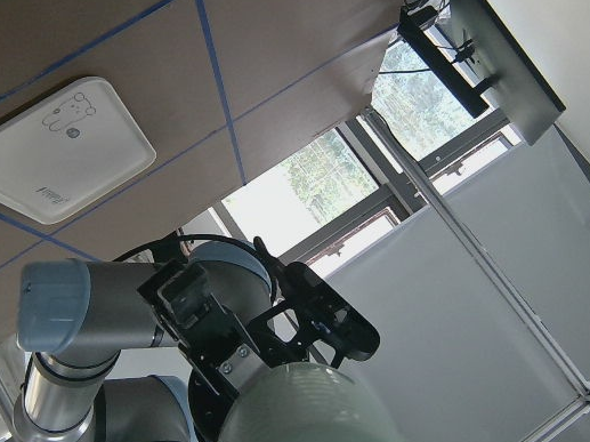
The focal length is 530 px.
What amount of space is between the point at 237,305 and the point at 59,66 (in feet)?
1.183

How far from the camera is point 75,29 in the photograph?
569 millimetres

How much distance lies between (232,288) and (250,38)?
0.462 meters

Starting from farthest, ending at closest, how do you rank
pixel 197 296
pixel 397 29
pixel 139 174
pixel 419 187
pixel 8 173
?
pixel 419 187 > pixel 397 29 > pixel 139 174 > pixel 8 173 > pixel 197 296

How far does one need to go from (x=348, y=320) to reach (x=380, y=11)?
758mm

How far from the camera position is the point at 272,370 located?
1.010 feet

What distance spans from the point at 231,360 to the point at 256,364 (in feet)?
0.054

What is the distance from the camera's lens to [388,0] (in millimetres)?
959

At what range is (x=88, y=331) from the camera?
428 mm

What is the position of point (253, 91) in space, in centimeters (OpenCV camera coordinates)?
(-7.4, -23.1, 94.9)

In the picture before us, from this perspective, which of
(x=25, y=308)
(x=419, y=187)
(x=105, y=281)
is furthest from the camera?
(x=419, y=187)

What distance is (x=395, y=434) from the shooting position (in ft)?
0.696

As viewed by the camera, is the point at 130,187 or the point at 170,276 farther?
the point at 130,187

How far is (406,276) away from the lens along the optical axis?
2505 mm

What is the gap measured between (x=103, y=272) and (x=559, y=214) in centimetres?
263.6

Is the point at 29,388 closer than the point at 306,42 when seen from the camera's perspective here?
Yes

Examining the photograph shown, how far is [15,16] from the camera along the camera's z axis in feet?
1.663

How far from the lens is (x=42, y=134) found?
26.94 inches

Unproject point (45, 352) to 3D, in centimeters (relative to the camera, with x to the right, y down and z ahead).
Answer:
(-21.0, 11.1, 43.9)

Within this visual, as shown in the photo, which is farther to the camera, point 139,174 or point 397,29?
point 397,29

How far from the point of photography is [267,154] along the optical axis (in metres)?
1.269

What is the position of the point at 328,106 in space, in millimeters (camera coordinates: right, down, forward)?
(76, -265, 1233)

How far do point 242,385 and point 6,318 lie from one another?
1.046 meters
